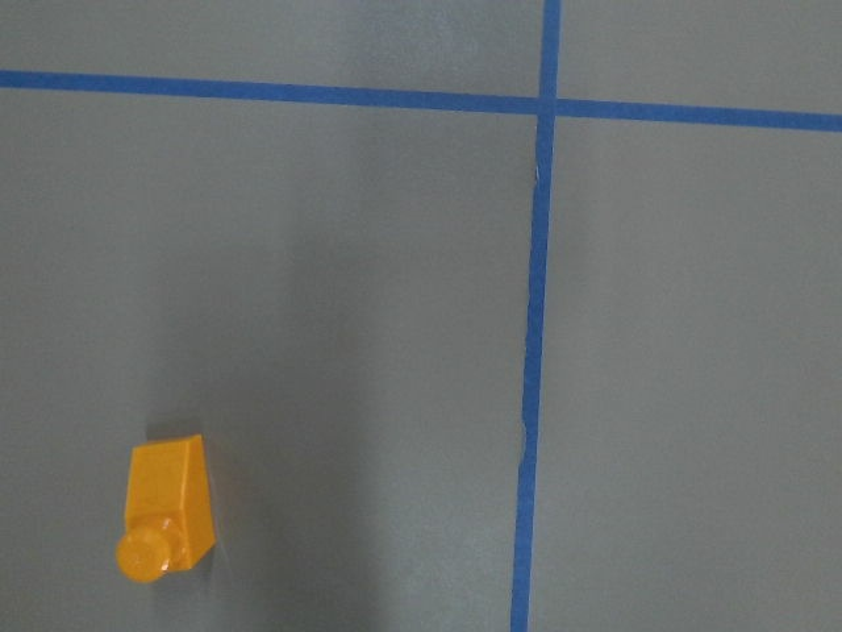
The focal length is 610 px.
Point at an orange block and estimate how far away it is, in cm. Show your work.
Location: (167, 536)
Opposite edges: (152, 443), (169, 571)
Size in the image = √((169 − 152)² + (571 − 443)²) = 129 px
Real size ≈ 6.7 cm
Distance from the camera = focal length × real size / size in the image = 610 × 6.7 / 129 = 31.7 cm
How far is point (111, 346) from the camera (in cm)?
34.9
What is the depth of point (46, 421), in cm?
34.8
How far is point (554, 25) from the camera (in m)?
0.355
